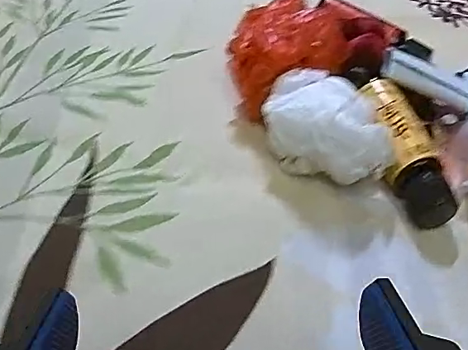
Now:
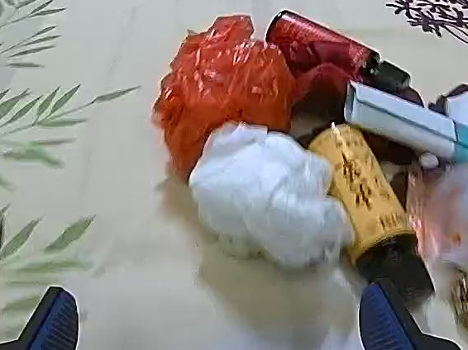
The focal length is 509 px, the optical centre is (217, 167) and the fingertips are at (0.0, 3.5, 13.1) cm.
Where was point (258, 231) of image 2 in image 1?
[323, 144]
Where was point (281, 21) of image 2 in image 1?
[326, 4]
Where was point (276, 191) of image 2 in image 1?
[338, 113]
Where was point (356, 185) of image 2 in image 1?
[395, 121]
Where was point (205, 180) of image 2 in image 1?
[278, 107]
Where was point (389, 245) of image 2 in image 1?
[423, 165]
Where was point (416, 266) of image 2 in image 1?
[443, 187]
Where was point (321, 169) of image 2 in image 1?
[369, 105]
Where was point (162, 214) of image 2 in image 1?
[235, 142]
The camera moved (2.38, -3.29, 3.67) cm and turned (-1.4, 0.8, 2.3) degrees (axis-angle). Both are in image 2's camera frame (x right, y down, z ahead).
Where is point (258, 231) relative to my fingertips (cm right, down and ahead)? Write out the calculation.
In image 1: (323, 144)
Lens distortion: small
With the camera's turn undone = (323, 144) rotated by (1.4, -0.8, -2.3) degrees = (315, 128)
Disparity in y = 128 - 231 = -103 px
Pixels from centre = 128 - 167 = -39 px
Depth = (focal length * move down - pixels from centre * move ahead) / disparity = (509 * (-3.29) - (-39) * 3.67) / (-103) = (-1674.61 - (-143.13)) / (-103) = -1531.48 / (-103) = 14.9 cm
Right of the camera = (x - centre x) * depth / focal length = (258 - 217) * 14.9 / 509 = 1.2 cm
Down from the camera = (y - centre y) * depth / focal length = (231 - 167) * 14.9 / 509 = 1.9 cm
Offset = (right, down, depth) - fingertips = (1.2, 1.9, 14.9) - (0.0, 3.5, 13.1) = (1.2, -1.6, 1.8) cm
Between the fingers? no
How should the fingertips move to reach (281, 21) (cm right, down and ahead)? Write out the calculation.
In image 1: (326, 4)
Lens distortion: too large to triangulate
Estimated depth ≈ 23.7 cm
Right of the camera ≈ 3.1 cm
Down from the camera ≈ -7.0 cm
Offset = (right, down, depth) - fingertips = (3.1, -7.0, 23.7) - (0.0, 3.5, 13.1) = (3.1, -10.5, 10.6) cm
Between the fingers? no
